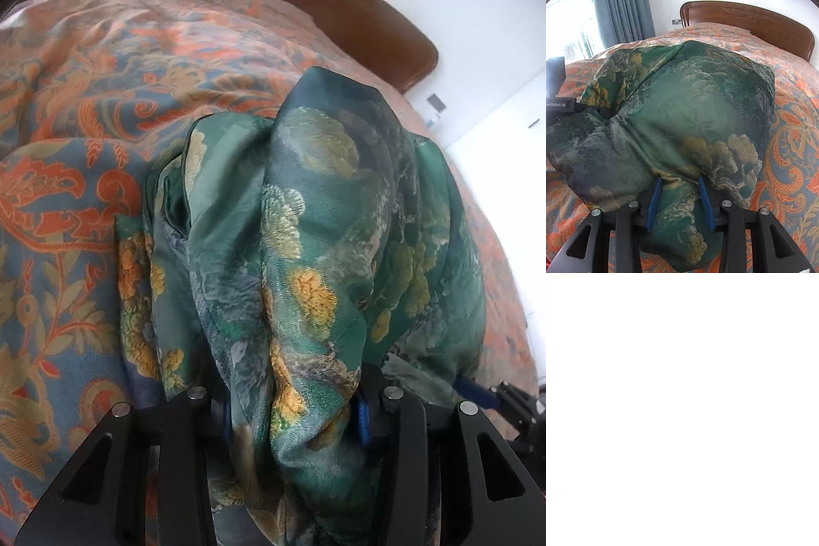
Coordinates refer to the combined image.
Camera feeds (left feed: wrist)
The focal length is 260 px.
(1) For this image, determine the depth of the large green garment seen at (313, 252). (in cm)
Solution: 7.6 centimetres.
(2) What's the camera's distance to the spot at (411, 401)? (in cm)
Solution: 6.6 centimetres.
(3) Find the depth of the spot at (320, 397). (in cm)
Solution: 6.5 centimetres.
